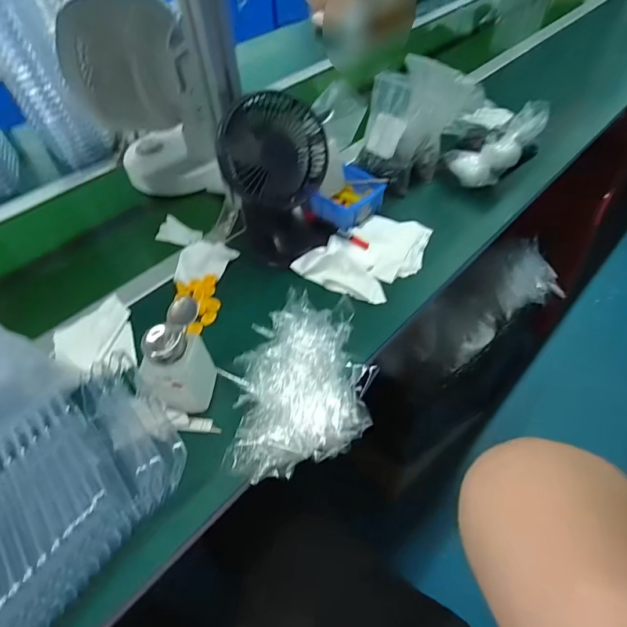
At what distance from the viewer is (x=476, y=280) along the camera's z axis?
0.740 m

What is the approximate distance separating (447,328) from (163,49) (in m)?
0.634

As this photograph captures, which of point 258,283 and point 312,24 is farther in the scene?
point 312,24

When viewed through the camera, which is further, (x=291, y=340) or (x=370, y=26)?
(x=370, y=26)

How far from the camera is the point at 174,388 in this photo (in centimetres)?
41.7

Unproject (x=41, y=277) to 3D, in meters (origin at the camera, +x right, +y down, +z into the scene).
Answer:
(-0.564, -0.074, 0.847)

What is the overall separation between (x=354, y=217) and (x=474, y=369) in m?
0.331

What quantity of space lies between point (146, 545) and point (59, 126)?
776 mm

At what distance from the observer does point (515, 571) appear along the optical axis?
0.474 m

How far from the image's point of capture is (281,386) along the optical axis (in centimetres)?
41.1

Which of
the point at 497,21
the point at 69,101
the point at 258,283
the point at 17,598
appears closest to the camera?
the point at 17,598

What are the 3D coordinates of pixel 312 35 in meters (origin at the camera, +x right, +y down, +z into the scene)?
(-0.005, -0.931, 1.367)

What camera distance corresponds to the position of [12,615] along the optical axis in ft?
0.979

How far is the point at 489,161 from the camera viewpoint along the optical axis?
0.656m

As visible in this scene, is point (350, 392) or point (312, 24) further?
point (312, 24)

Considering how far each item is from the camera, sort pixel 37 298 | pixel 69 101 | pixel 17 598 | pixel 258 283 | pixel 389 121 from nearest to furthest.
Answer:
pixel 17 598 < pixel 258 283 < pixel 389 121 < pixel 69 101 < pixel 37 298

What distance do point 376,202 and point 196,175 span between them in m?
0.331

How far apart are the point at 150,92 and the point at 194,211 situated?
20.1cm

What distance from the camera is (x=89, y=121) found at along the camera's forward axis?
779 millimetres

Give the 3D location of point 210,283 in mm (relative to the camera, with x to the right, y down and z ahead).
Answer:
(-146, -43, 577)

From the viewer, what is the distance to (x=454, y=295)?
2.394 ft

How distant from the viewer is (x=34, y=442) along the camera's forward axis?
381mm
